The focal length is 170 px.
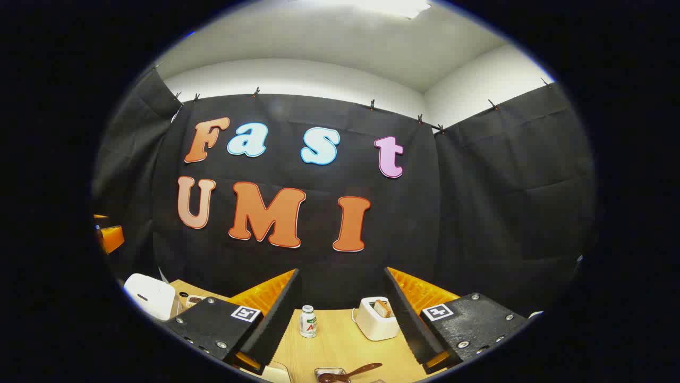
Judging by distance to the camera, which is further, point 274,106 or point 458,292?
point 274,106

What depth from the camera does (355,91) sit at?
53.01 inches

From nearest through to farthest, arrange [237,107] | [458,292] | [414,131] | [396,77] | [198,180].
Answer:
[458,292]
[198,180]
[237,107]
[414,131]
[396,77]

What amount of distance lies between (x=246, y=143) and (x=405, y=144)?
0.956 m

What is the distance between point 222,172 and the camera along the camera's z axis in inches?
28.60

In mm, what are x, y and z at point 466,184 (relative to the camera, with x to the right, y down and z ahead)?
(747, -65, 805)

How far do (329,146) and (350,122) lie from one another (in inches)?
9.58

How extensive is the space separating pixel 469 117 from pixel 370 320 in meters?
1.499

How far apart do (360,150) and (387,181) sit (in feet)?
0.809

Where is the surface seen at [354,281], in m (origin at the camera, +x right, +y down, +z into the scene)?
(0.074, 0.515, 0.781)

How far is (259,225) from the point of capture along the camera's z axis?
725mm

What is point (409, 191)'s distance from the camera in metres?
0.939

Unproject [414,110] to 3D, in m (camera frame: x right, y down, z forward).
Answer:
(0.864, -1.112, 1.624)

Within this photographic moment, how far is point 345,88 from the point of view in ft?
4.318

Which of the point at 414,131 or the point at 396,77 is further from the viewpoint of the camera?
the point at 396,77

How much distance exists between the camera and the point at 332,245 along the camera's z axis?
2.583 ft

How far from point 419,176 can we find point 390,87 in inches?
55.52

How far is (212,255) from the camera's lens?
64.8 cm

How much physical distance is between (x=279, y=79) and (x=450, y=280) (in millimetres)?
2076

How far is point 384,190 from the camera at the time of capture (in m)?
0.902

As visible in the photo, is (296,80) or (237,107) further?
(296,80)

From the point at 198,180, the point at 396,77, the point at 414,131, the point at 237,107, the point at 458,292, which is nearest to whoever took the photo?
the point at 458,292

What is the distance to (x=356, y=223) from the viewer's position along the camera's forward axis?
831 mm
